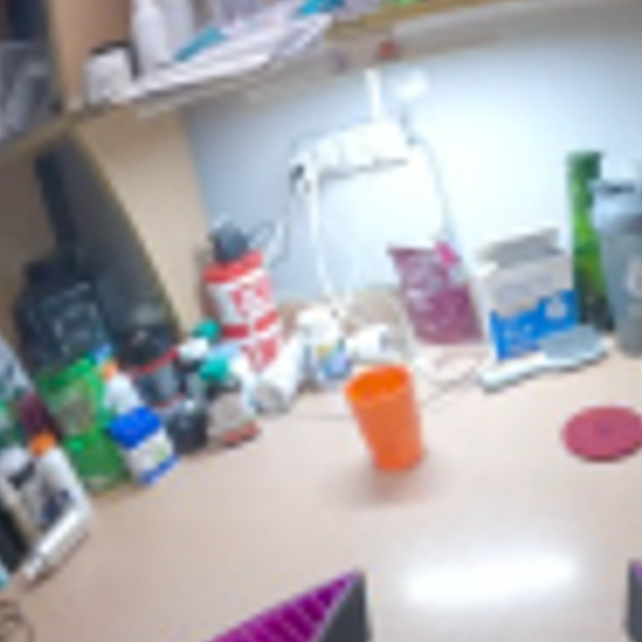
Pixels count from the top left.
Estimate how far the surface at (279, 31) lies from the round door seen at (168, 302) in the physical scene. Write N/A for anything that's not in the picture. N/A
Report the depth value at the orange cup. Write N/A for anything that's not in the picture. 24.0 inches
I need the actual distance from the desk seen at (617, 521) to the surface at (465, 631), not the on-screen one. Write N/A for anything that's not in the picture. 6.7 inches
